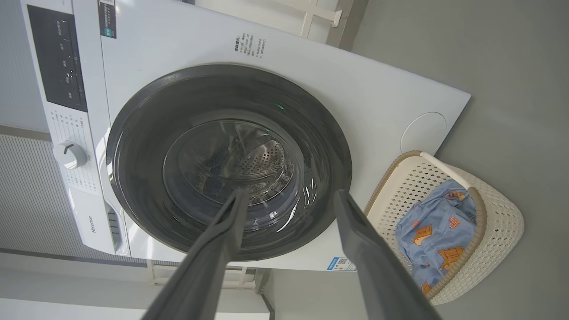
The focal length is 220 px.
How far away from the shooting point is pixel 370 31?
2.827 feet

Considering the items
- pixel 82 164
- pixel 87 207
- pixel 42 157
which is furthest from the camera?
pixel 42 157

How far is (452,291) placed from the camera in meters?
0.332

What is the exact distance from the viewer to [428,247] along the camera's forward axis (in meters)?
0.380

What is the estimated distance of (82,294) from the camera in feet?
4.775

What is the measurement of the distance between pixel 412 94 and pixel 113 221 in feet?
2.235

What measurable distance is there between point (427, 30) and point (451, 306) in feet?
2.166

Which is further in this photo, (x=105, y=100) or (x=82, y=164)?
(x=82, y=164)

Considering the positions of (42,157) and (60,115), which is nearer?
(60,115)

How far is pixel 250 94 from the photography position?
343 millimetres

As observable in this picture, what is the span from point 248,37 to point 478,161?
468 millimetres

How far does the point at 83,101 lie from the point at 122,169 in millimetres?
128

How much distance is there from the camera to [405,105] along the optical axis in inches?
16.08

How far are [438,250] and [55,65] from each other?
27.26 inches

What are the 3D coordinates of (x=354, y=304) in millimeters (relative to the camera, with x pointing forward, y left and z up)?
(687, -228, -464)

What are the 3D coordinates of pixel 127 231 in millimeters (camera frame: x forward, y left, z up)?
(503, 362, -169)

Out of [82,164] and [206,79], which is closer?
[206,79]

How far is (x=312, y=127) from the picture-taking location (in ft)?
1.227

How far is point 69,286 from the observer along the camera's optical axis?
1.505 meters

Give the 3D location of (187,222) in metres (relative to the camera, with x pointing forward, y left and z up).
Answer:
(0.495, 0.216, -0.143)

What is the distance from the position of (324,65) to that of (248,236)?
1.355ft

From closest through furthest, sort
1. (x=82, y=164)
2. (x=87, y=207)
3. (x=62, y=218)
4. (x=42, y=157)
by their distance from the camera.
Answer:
(x=82, y=164), (x=87, y=207), (x=42, y=157), (x=62, y=218)

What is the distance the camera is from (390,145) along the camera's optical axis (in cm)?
44.9
